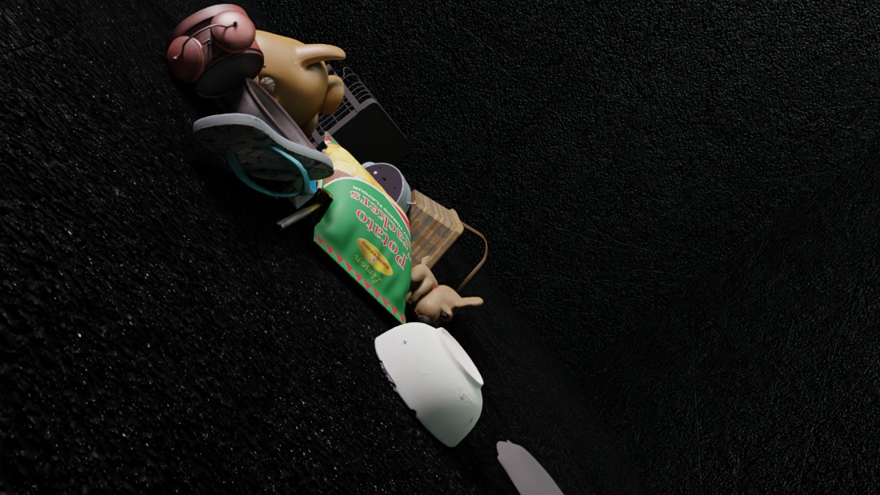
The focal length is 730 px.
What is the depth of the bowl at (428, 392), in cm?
85.5
